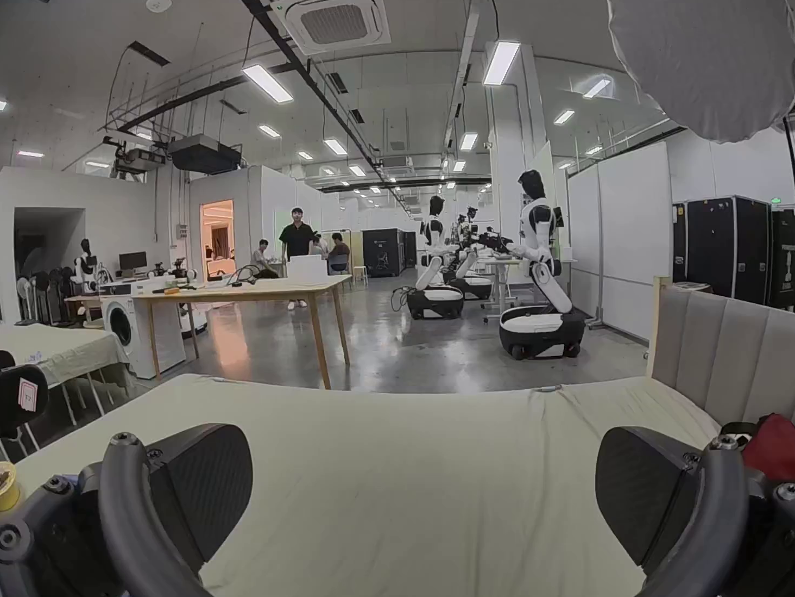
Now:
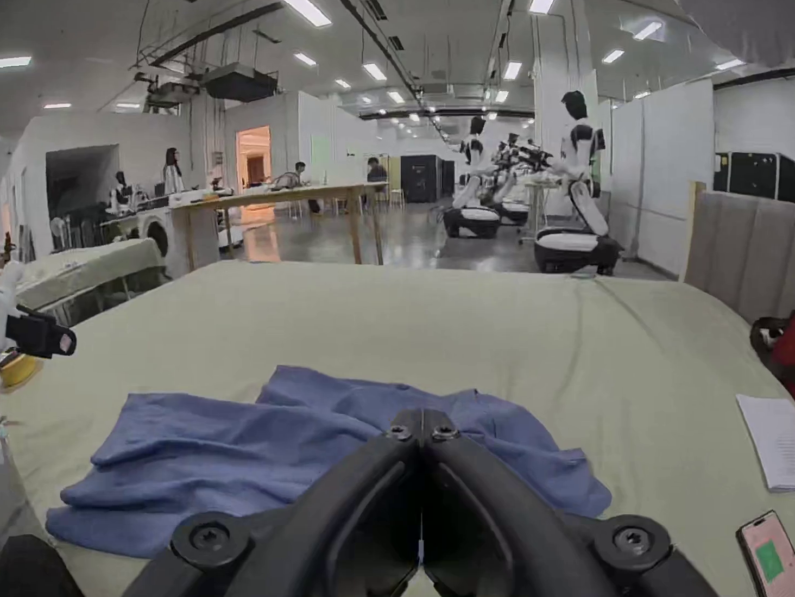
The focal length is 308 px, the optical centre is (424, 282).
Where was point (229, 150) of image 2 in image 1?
[194, 223]
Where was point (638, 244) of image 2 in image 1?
[602, 311]
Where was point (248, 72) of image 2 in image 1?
[213, 144]
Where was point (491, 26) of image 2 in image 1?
[447, 97]
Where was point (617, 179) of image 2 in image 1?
[577, 248]
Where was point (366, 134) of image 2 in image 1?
[328, 206]
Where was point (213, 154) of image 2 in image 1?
[177, 227]
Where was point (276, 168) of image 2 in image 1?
[239, 243]
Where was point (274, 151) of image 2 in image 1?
[237, 225]
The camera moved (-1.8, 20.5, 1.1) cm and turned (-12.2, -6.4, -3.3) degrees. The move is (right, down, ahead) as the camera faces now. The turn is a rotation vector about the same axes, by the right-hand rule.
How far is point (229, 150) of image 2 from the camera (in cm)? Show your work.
Match in image 1: (194, 223)
Lens distortion: too large to triangulate
Estimated depth: about 641.5 cm
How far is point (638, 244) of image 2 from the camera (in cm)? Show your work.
Match in image 1: (602, 311)
Lens distortion: too large to triangulate
Estimated depth: about 273.7 cm
